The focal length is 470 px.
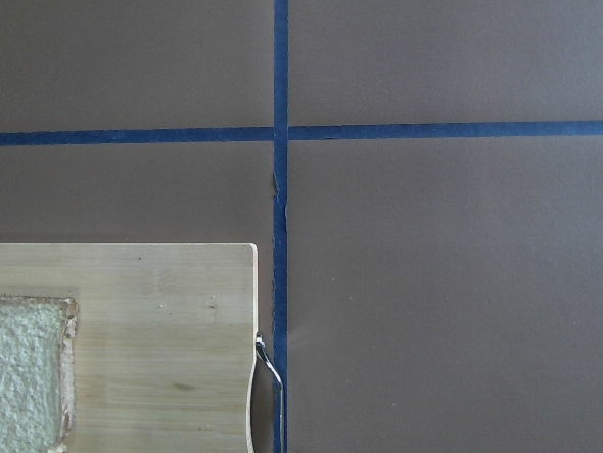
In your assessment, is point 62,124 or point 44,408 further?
point 62,124

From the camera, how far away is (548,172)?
334 mm

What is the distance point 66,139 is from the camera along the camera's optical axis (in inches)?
13.90

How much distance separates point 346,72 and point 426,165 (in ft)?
0.291

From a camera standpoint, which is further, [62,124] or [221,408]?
[62,124]

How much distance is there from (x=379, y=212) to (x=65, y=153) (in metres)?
0.238

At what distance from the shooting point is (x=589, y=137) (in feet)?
1.094

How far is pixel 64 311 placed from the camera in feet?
1.094

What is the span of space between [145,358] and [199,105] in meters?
0.186

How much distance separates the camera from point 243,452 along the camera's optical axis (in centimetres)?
32.7

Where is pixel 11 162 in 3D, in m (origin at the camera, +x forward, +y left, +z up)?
(0.355, 0.220, 0.049)

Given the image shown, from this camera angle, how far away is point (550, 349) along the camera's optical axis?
13.05 inches

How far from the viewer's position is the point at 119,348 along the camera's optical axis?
0.332m

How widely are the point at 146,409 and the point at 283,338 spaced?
10.7 cm

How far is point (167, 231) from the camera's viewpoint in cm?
34.7

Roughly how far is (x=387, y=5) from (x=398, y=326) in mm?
232

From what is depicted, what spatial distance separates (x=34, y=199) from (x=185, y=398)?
0.186m

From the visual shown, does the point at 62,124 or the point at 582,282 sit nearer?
the point at 582,282

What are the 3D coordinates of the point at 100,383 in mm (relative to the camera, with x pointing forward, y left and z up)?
(332, 142, -111)

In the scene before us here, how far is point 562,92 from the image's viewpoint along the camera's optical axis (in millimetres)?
335

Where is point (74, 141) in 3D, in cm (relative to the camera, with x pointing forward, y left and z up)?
(35.3, 17.1, 6.4)
